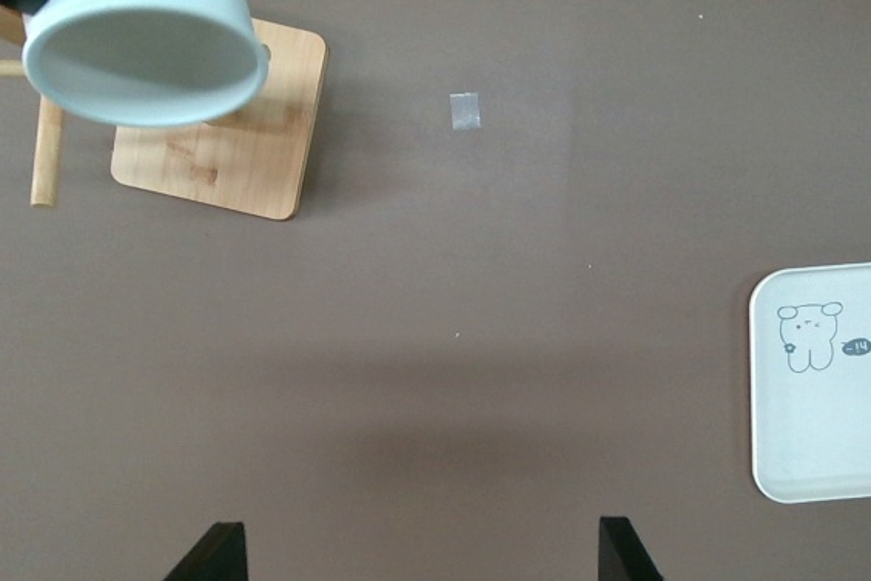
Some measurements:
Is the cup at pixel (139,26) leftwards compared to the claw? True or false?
True
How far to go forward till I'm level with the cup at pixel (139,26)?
Approx. 10.5 cm
